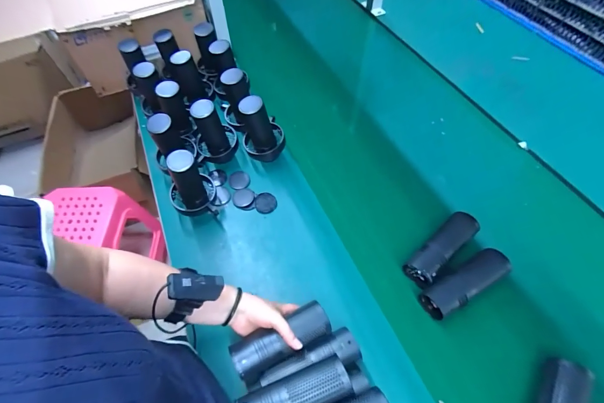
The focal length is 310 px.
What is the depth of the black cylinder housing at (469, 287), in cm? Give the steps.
Opposite edges: (424, 310), (504, 254)
Real size ≈ 17.2 cm
Size in the image = √((504 − 424)² + (310 − 254)²) = 98 px
Depth = focal length × real size / size in the image = 310 × 17.2 / 98 = 54.4 cm
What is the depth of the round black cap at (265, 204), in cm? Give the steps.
Opposite edges: (254, 203), (277, 203)
Real size ≈ 5.3 cm
Size in the image = 277 − 254 = 23 px
Depth = focal length × real size / size in the image = 310 × 5.3 / 23 = 71.4 cm
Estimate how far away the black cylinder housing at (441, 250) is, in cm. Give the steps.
Opposite edges: (470, 214), (411, 280)
Real size ≈ 16.8 cm
Size in the image = √((470 − 411)² + (280 − 214)²) = 89 px
Depth = focal length × real size / size in the image = 310 × 16.8 / 89 = 58.5 cm
